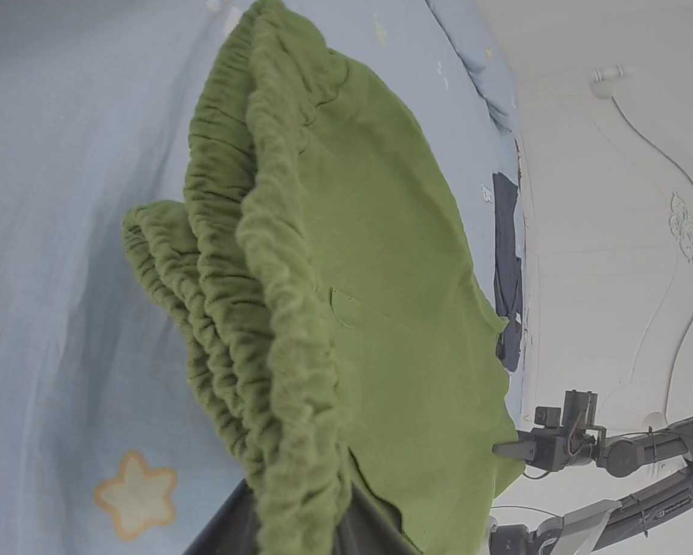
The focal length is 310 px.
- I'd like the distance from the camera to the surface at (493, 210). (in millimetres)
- 629 millimetres
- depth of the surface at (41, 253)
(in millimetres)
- 74 millimetres
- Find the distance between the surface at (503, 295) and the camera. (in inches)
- 24.3 inches
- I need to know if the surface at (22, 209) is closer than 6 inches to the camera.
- Yes
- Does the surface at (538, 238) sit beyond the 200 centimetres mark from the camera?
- No
